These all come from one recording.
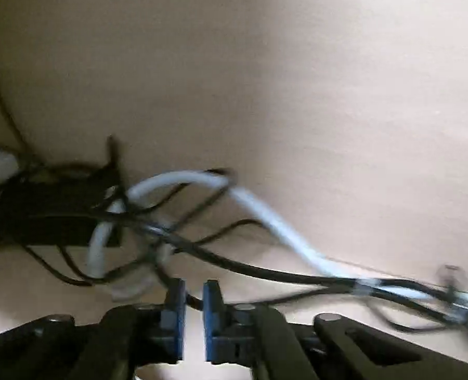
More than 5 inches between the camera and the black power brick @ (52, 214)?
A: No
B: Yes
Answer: B: Yes
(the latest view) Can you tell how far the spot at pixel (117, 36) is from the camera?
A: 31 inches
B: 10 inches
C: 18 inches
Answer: B: 10 inches
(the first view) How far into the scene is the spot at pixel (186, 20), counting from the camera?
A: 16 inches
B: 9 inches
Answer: B: 9 inches
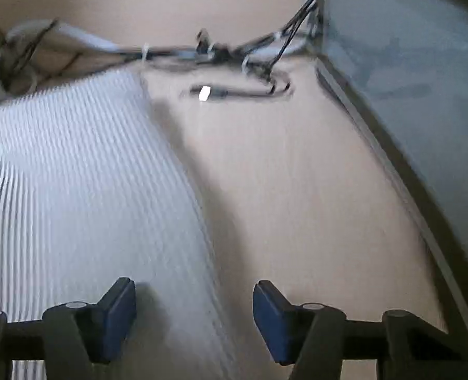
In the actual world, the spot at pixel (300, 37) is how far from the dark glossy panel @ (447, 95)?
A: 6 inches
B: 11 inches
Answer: B: 11 inches
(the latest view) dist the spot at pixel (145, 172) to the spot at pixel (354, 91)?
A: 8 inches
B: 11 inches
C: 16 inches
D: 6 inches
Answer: A: 8 inches
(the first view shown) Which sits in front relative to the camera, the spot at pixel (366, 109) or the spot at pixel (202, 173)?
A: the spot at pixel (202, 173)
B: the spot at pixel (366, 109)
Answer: B: the spot at pixel (366, 109)
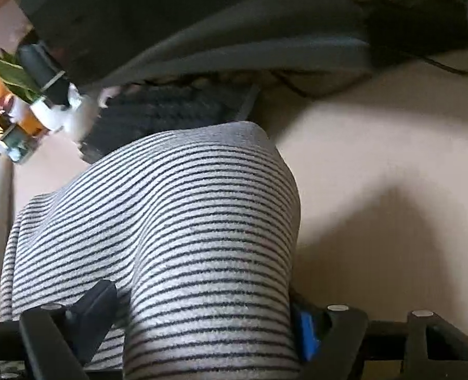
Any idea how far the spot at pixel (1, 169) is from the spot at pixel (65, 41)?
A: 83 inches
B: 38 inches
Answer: B: 38 inches
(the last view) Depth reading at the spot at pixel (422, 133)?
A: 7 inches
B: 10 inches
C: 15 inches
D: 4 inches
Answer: B: 10 inches
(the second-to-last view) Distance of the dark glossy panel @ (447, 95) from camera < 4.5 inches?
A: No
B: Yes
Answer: A: No
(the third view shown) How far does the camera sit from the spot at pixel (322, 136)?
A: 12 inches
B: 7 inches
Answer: A: 12 inches
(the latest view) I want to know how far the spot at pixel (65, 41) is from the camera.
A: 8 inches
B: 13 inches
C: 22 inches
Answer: C: 22 inches
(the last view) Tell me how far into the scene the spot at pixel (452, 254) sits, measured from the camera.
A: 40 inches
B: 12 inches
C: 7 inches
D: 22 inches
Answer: C: 7 inches
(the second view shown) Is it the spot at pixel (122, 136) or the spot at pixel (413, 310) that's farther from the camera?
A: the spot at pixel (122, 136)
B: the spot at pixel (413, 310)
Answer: A: the spot at pixel (122, 136)
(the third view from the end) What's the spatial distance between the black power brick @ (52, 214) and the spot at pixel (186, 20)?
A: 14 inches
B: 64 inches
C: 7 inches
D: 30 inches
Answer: C: 7 inches
